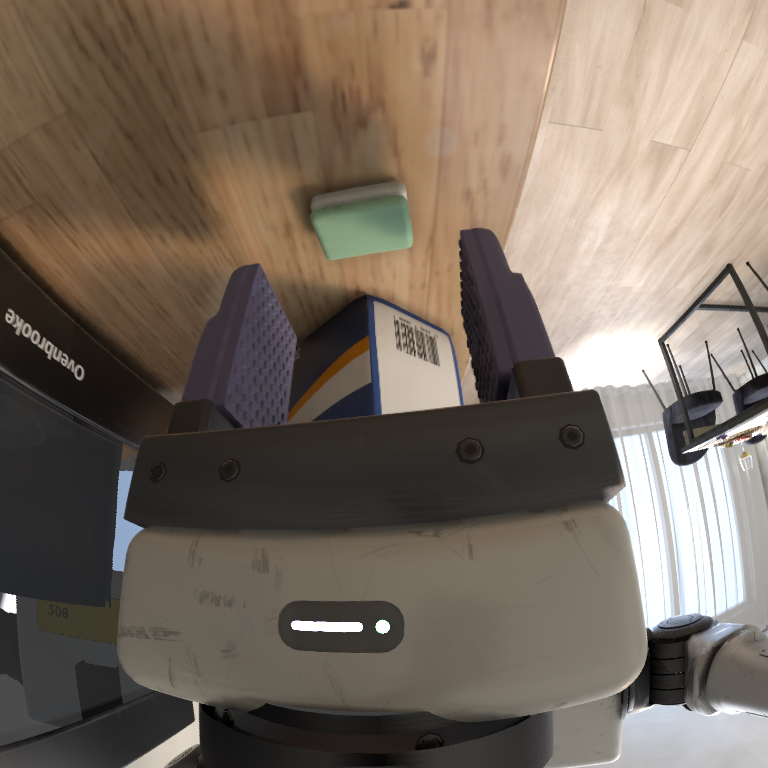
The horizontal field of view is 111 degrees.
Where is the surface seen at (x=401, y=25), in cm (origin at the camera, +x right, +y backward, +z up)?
(0.5, -8.0, 10.1)

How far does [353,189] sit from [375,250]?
2.6cm

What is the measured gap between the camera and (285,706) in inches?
1.73

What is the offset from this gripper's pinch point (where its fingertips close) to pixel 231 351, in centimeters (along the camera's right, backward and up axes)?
(-3.3, 3.2, -2.3)

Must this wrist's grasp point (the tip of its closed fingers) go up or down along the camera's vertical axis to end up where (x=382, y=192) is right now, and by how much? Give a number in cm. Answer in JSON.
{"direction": "up", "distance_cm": 3.8}

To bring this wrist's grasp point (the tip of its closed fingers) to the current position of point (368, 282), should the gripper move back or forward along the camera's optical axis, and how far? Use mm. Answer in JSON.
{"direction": "forward", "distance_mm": 63}

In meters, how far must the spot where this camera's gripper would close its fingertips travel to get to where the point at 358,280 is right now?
0.065

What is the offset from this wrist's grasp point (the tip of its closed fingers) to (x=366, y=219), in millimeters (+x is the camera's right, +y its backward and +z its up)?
(-1, -7, 28)

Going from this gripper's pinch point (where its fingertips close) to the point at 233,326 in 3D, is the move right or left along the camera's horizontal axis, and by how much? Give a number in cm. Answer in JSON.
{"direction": "left", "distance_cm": 3.5}

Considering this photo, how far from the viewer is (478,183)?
0.449 ft

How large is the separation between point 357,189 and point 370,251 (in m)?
0.026

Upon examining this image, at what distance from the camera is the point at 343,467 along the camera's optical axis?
6.5 centimetres

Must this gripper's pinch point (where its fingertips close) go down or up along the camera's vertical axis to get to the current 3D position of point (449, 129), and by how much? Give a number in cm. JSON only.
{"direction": "up", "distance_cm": 5.5}

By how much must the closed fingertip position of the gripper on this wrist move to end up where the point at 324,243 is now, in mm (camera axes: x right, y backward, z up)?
(-17, -16, 22)

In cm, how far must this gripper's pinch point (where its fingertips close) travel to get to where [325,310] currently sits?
8.7

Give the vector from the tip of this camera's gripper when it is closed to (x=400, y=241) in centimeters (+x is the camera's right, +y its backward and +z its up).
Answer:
(1.2, -1.8, 2.3)

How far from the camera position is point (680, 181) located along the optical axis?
1038 millimetres

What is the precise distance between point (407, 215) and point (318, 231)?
0.033 m

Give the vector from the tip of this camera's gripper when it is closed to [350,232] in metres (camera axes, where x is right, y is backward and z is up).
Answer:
(-0.007, -0.012, 0.025)

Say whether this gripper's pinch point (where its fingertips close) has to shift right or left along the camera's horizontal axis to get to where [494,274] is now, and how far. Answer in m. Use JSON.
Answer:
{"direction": "right", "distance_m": 0.033}
